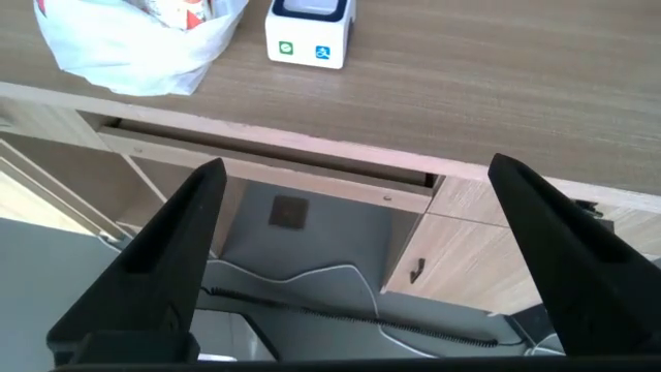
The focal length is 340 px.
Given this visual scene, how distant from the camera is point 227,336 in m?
0.782

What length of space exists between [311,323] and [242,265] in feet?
0.891

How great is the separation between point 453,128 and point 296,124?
178 millimetres

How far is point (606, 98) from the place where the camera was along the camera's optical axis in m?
0.423

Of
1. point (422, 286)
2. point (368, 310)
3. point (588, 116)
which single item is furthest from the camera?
point (368, 310)

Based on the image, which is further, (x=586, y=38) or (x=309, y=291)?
(x=309, y=291)

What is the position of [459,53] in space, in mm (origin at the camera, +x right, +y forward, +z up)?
(176, 456, 179)

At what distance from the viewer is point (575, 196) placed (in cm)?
36.6

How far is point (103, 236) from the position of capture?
1.033 m

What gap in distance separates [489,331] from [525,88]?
0.870 metres

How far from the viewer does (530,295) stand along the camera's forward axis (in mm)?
700

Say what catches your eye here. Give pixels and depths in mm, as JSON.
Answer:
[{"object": "scanner", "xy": [310, 29], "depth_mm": 381}]

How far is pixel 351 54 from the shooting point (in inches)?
17.31

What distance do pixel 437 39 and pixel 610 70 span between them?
9.18 inches

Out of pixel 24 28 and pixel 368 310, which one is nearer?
pixel 24 28

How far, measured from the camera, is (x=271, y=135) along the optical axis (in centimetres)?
37.7

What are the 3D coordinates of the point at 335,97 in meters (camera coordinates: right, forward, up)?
(0.006, 0.396, 0.102)

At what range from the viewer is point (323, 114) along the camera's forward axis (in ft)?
1.252
